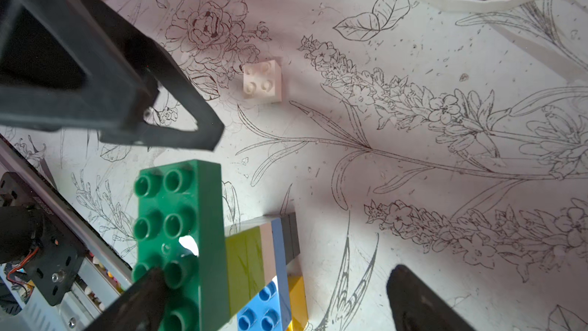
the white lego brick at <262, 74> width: 36 mm.
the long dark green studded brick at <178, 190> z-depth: 85 mm.
